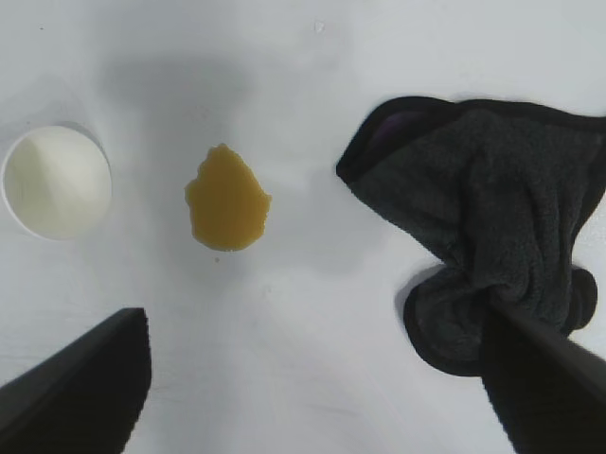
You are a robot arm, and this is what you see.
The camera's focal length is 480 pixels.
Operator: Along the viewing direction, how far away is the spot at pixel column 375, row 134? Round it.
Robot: It's roughly 25 cm from the lens.
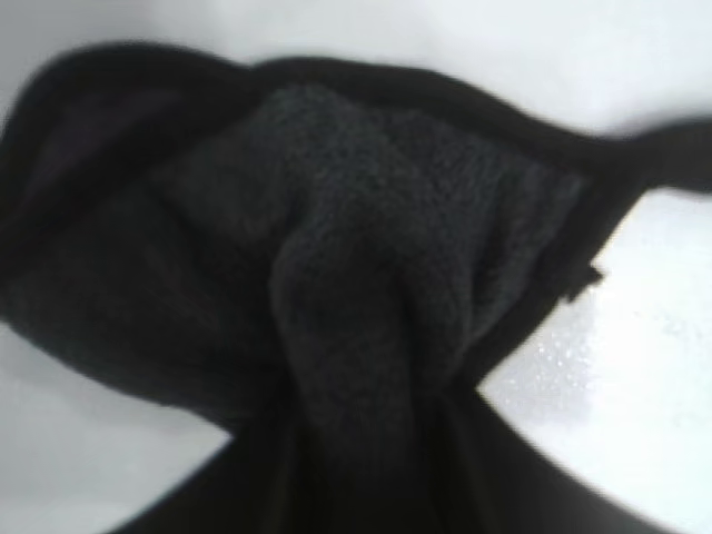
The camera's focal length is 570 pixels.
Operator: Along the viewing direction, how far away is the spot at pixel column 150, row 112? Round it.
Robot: It's roughly 11 cm from the lens.
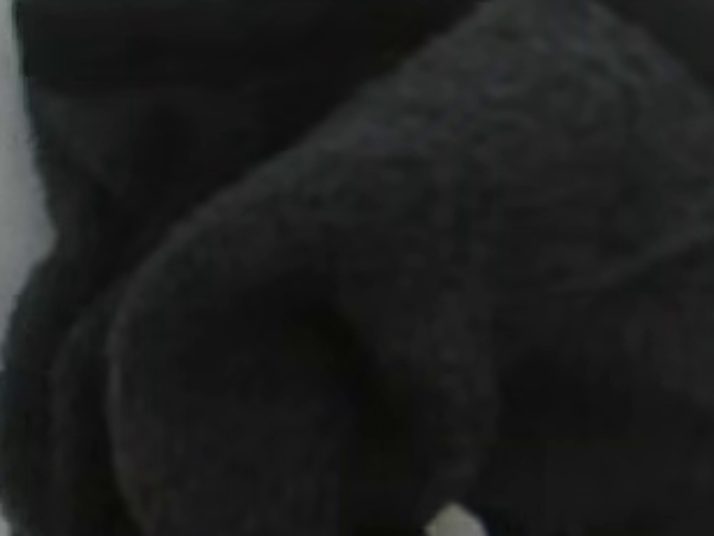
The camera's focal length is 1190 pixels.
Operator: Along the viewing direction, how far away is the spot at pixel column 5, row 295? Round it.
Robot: It's roughly 11 cm from the lens.
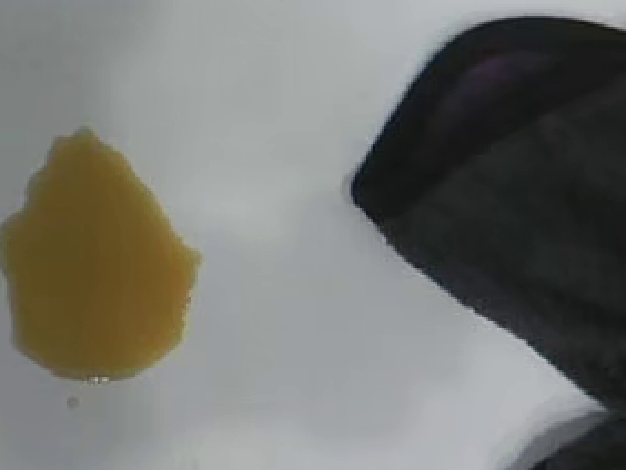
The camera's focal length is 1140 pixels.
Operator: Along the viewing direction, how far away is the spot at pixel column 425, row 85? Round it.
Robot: It's roughly 26 cm from the lens.
